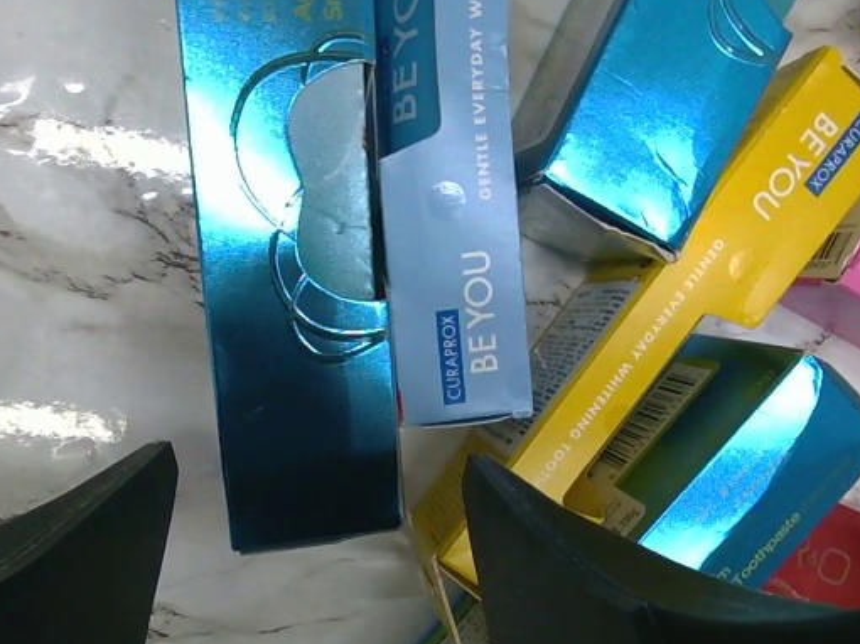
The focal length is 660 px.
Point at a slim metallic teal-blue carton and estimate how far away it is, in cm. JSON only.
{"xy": [279, 53], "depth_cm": 13.0}
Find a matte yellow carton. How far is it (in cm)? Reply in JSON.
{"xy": [803, 162], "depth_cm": 16.1}
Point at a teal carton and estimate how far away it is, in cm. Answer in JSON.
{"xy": [747, 442], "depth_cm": 16.3}
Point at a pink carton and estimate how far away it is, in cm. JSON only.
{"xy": [833, 290], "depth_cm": 17.9}
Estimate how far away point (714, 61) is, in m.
0.143
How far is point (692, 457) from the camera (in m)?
0.168
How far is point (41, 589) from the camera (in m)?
0.088
